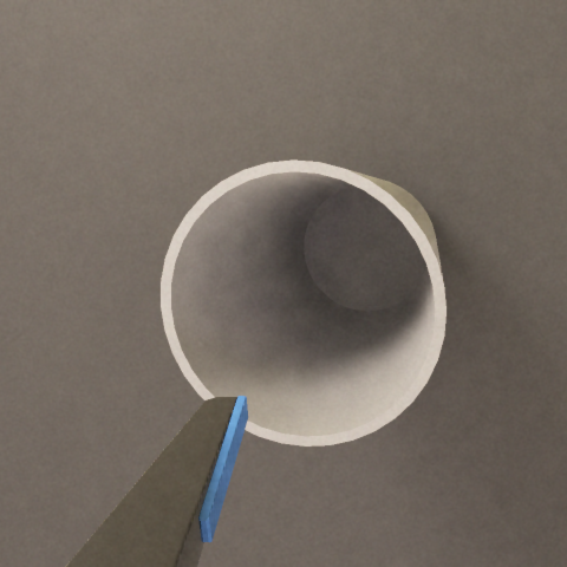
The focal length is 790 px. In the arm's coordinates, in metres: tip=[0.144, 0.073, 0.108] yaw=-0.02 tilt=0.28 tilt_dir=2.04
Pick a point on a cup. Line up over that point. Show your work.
Cup: pixel (306, 300)
Going straight down, the gripper lands at: (489, 238)
Offset right in the picture ≈ -0.068 m
Offset up in the picture ≈ -0.022 m
Picture right, in the arm's axes = (cos(yaw), sin(yaw)) = (cos(-0.02), sin(-0.02)) = (1.000, -0.020)
Picture up, in the arm's axes = (-sin(yaw), cos(yaw)) = (0.020, 1.000)
Move = offset right × picture right + offset up × picture up = -0.068 × (1.000, -0.020) + (-0.022) × (0.020, 1.000) = (-0.068, -0.021) m
New position = tip + move = (0.144, 0.073) + (-0.068, -0.021) = (0.076, 0.052) m
Length of the move = √((-0.068)² + (-0.021)²) = 0.071 m
Already lined up (within 0.02 m)? 0.071 ≥ 0.02, so no
